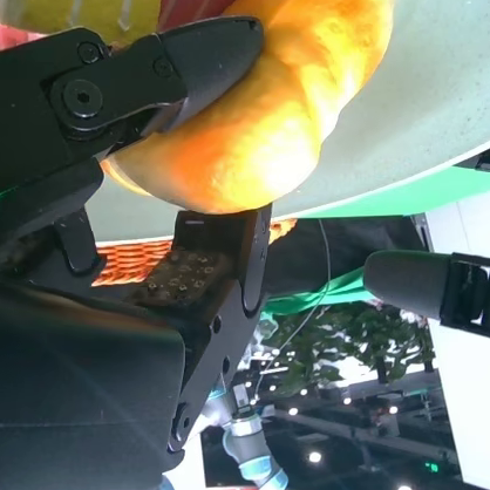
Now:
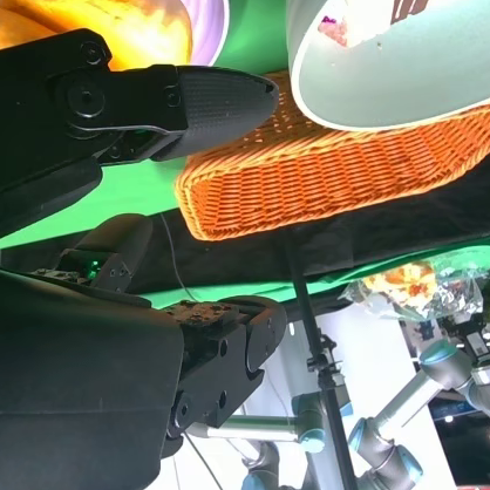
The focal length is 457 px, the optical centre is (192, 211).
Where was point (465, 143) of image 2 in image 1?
hidden
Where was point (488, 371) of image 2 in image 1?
[244, 423]
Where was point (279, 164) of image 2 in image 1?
hidden
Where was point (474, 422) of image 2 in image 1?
hidden
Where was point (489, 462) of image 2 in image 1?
hidden
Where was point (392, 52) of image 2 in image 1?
hidden
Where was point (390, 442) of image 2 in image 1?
hidden
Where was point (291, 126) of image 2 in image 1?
out of view
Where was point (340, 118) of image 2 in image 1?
out of view
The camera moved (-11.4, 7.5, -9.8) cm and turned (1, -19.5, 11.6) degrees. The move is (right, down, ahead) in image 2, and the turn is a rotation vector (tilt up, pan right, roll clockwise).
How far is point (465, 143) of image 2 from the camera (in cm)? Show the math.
Same point in image 1: hidden, so can't triangulate
Depth ~ 44.0 cm
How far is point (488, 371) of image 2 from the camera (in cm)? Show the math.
Same point in image 1: (244, 423)
Lens distortion: small
With the camera's turn undone = (244, 423) rotated by (-1, 19.5, -11.6) degrees = (466, 426)
Shift in y = 426 - 371 = 55 px
Pixels from centre = 426 - 211 = 215 px
Depth = (focal length * move down - pixels from centre * move ahead) / shift = (457 * 7.5 - 215 * (-9.8)) / 55 = (3427.5 - (-2107)) / 55 = 5534.5 / 55 = 100.6 cm
